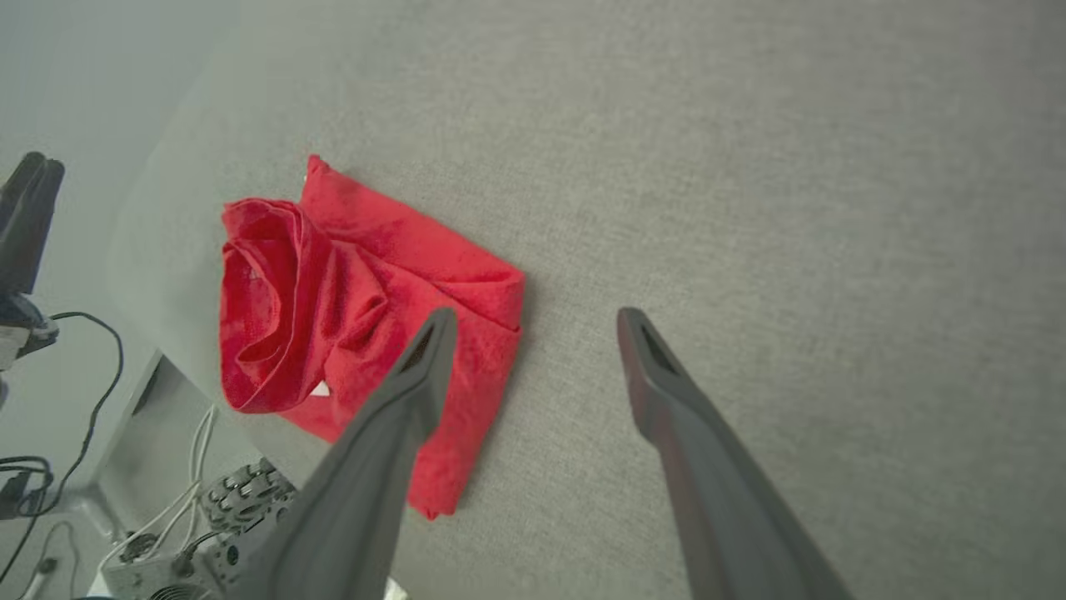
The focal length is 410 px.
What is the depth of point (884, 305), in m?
0.17
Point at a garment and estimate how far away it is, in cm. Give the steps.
Position in the image: (342, 265)
Endpoints: (301, 427), (421, 214)
Apparent span = sqrt((421 - 301)**2 + (427 - 214)**2) = 244 px
True span ~ 15.0 cm
Depth = focal length * true span / apparent span = 410 * 15.0 / 244 = 25.2 cm
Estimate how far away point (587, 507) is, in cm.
19.6
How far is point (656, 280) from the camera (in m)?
0.21
